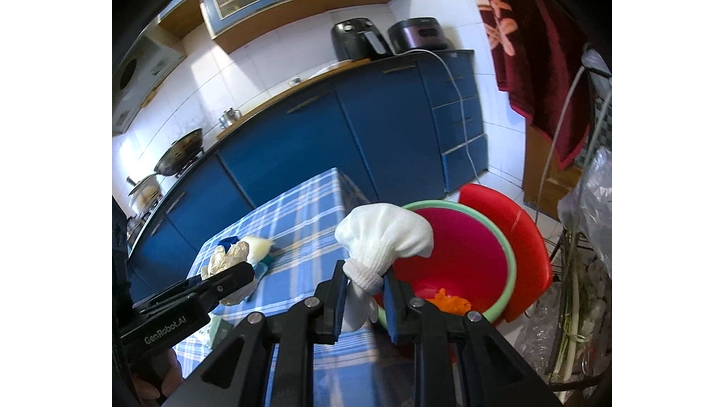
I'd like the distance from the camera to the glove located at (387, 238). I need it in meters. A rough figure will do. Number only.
0.11
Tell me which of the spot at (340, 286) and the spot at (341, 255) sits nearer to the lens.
spot at (340, 286)
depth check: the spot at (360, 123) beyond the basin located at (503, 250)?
Yes
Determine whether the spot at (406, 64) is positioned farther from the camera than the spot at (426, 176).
No
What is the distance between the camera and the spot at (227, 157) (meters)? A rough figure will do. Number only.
0.52
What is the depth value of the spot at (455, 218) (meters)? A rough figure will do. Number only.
0.33
